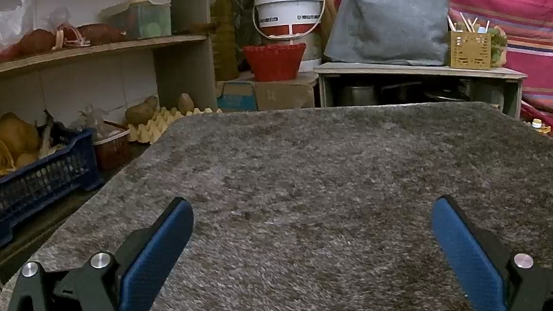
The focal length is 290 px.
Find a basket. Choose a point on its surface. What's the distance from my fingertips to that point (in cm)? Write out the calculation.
Where the fingertips would meet: at (310, 195), depth ≈ 13.1 cm
Basket: at (272, 63), depth ≈ 98.8 cm
Ahead = object depth - fingertip depth = 98.8 - 13.1 = 85.7 cm
Right of the fingertips ≈ -13.0 cm
Down from the fingertips ≈ -22.4 cm
Straight-line distance = √(ahead² + right² + down²) = √(85.7² + (-13.0)² + (-22.4)²) = 89.5 cm
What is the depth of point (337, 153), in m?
0.432
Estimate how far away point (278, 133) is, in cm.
52.7
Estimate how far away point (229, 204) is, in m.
0.309
